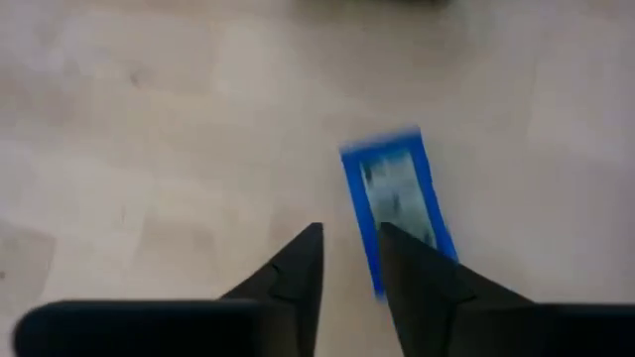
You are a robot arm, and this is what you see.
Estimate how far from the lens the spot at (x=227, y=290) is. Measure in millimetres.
161
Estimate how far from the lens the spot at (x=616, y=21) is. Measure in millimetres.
143
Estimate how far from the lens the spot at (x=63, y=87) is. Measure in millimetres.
202
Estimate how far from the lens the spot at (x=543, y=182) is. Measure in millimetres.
139
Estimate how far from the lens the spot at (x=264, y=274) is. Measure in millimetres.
69
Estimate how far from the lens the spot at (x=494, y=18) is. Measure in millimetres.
154
